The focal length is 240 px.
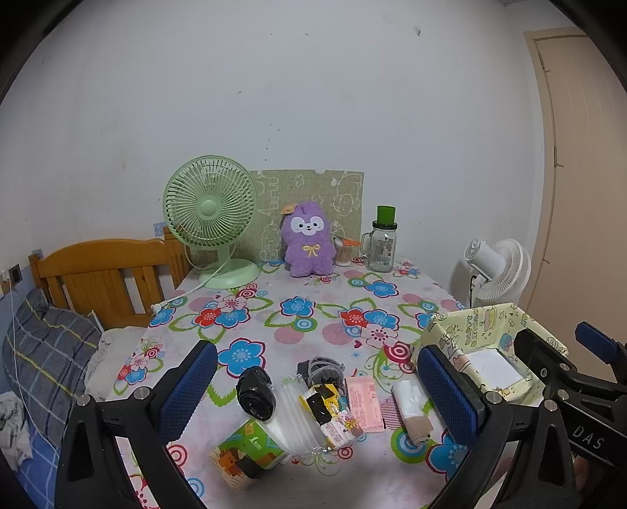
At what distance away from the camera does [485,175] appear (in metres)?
0.758

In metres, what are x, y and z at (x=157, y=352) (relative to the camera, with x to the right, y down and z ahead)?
(-0.282, 0.139, 0.345)

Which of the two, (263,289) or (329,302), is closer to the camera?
(329,302)

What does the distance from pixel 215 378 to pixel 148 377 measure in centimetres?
12.0

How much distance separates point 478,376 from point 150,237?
89.6cm

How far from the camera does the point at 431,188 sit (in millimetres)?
758

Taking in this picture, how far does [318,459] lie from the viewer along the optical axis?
208mm

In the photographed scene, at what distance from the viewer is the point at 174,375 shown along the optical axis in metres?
0.076

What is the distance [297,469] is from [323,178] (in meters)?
0.713

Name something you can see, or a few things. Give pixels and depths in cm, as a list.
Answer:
- table (313, 333): 42.7 cm
- green desk fan (211, 219): 47.2 cm
- black roll (255, 394): 21.1 cm

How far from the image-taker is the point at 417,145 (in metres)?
0.688

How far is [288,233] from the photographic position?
2.164 ft

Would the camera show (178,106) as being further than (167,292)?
No

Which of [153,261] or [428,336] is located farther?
[153,261]

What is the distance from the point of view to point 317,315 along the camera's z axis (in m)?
0.484

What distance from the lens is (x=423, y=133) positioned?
0.672 m

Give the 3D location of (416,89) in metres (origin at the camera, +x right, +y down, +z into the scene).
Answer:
(0.347, -0.636, 0.599)

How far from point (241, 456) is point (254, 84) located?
83.7 centimetres
